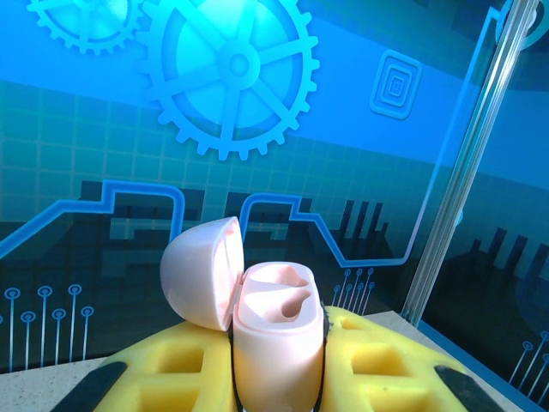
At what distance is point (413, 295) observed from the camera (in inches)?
35.25

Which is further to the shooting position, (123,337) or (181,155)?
(123,337)

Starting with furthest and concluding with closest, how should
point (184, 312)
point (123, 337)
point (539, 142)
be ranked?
point (539, 142), point (123, 337), point (184, 312)

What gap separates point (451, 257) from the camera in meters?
0.84

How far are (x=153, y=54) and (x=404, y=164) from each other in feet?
1.80

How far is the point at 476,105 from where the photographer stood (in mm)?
777

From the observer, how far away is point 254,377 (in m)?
0.07

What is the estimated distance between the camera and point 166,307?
572 mm

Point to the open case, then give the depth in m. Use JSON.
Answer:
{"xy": [276, 326], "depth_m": 0.067}

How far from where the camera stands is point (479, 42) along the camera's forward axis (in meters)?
0.72

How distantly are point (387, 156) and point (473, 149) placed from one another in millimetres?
246

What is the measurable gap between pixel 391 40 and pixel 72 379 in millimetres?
775

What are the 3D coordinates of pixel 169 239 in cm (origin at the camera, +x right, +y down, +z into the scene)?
(-16.9, 5.4, 53.6)

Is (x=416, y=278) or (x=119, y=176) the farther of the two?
(x=416, y=278)

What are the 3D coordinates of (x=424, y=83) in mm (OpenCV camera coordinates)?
(312, -253, 690)

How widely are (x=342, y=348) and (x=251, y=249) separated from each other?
1.827 ft

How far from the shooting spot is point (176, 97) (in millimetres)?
476

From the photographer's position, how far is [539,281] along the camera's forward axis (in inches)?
26.64
